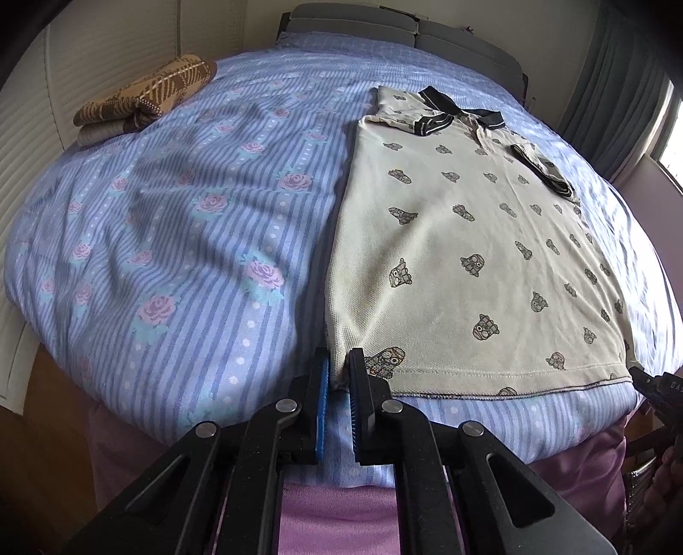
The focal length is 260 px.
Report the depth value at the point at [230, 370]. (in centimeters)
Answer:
10.5 cm.
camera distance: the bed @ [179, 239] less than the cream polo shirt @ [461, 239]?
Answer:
yes
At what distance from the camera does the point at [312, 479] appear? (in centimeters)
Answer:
Maybe 7.8 cm.
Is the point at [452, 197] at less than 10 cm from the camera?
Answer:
no
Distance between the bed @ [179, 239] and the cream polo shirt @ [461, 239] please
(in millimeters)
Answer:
About 200 mm, straight-line.
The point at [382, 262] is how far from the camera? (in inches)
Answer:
6.0 in or so.
